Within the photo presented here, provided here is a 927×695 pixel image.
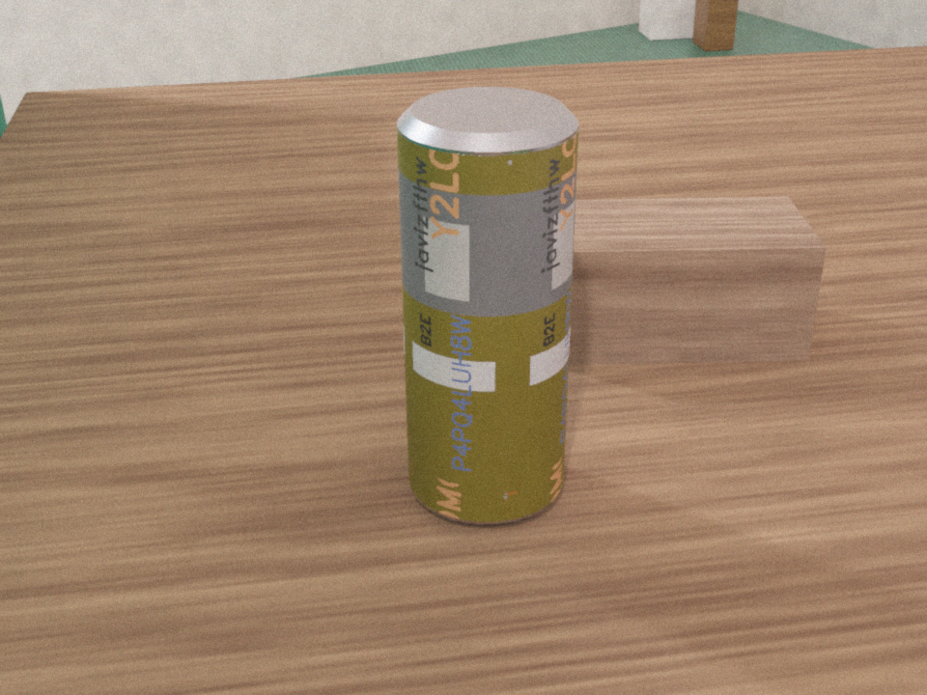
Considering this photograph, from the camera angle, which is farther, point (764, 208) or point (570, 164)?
point (764, 208)

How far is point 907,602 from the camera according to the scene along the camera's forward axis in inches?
13.77

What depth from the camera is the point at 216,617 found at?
1.134 ft

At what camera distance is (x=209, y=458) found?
0.42 m

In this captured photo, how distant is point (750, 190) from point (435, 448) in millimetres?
346

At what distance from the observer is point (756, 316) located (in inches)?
18.46

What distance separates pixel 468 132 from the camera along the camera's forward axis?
1.048ft

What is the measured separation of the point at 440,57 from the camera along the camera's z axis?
3.20 meters

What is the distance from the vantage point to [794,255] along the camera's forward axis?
1.497 feet

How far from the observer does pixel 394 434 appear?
0.43 metres

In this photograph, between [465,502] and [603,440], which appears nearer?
[465,502]

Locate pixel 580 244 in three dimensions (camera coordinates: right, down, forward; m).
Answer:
(0.046, -0.041, 0.459)

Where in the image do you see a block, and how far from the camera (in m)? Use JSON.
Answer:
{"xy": [692, 281], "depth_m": 0.461}

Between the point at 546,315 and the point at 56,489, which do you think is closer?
the point at 546,315

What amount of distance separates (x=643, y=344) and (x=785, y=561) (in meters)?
0.13

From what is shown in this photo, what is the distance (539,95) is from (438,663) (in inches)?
6.65

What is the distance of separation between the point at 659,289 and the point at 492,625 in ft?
0.57

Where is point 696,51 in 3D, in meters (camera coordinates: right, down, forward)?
(0.648, -0.823, 3.241)
